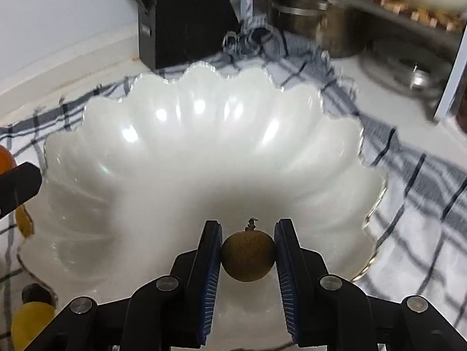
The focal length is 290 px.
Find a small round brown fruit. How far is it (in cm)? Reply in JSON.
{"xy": [248, 258], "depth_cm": 10.6}
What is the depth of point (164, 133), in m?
0.30
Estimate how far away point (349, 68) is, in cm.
44.8
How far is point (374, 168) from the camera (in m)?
0.20
